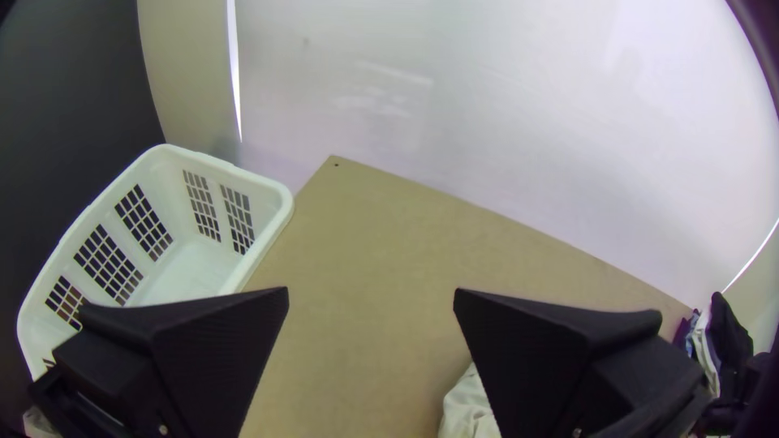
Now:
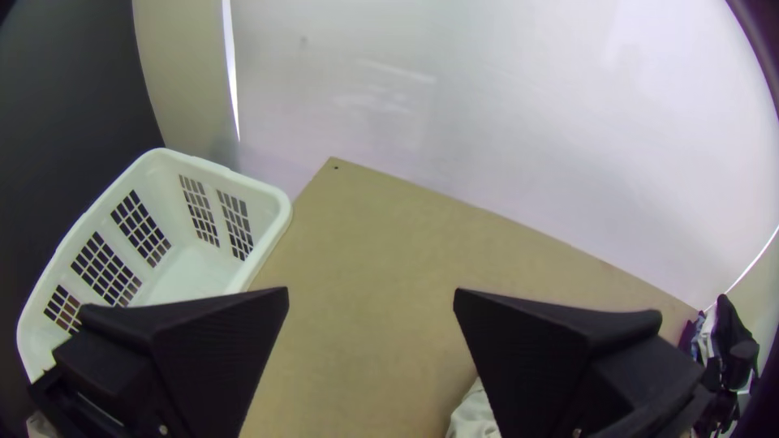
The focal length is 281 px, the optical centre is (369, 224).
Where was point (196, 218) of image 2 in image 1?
[199, 213]
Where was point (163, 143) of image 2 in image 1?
[165, 140]
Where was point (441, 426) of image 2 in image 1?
[434, 414]
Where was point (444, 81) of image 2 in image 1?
[441, 82]
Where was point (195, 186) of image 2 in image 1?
[198, 181]
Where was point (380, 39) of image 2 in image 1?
[380, 41]
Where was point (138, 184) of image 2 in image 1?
[142, 179]
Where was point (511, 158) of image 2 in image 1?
[506, 157]
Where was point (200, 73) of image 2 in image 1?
[204, 72]
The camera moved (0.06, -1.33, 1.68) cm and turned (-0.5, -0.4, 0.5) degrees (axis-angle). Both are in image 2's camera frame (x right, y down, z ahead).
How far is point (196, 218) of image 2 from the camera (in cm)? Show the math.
Match in image 1: (199, 213)
Lens distortion: too large to triangulate
Depth ~ 54.7 cm
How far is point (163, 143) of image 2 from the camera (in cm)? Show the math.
Match in image 1: (165, 140)
Lens distortion: too large to triangulate
Depth ~ 95.4 cm
